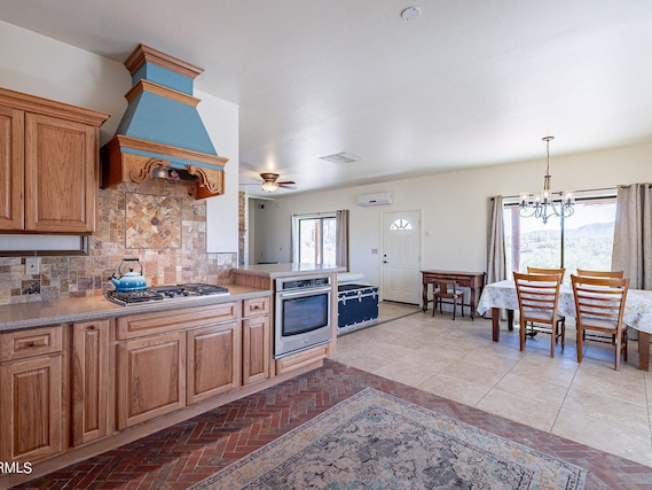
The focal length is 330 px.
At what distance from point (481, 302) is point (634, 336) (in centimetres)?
228

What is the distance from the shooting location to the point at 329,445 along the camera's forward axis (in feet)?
7.19

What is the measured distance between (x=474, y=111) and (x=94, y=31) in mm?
3445

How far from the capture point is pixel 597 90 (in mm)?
3054

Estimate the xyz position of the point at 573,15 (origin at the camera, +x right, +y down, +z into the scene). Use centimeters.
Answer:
(153, -142, 206)

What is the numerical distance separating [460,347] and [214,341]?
324 centimetres

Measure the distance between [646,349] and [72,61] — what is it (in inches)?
233

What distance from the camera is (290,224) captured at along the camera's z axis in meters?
9.49

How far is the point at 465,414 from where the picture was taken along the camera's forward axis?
263 centimetres

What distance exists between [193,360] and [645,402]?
3795mm

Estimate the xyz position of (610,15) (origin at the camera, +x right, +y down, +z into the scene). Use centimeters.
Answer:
(175, -142, 207)

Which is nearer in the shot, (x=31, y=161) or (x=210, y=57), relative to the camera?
(x=31, y=161)

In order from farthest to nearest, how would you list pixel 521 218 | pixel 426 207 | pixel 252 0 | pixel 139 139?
1. pixel 426 207
2. pixel 521 218
3. pixel 139 139
4. pixel 252 0

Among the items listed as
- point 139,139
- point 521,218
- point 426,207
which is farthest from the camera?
point 426,207

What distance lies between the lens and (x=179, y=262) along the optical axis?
9.56 feet

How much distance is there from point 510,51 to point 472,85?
53 cm

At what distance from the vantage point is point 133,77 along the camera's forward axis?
2.58 metres

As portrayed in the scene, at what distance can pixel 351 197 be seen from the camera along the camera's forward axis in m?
8.16

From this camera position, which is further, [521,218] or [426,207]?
[426,207]

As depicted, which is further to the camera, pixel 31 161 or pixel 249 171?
pixel 249 171

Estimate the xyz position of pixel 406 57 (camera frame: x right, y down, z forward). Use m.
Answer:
(0.61, -1.44, 2.53)

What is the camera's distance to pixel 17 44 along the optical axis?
6.95ft

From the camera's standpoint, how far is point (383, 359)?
3.81 meters
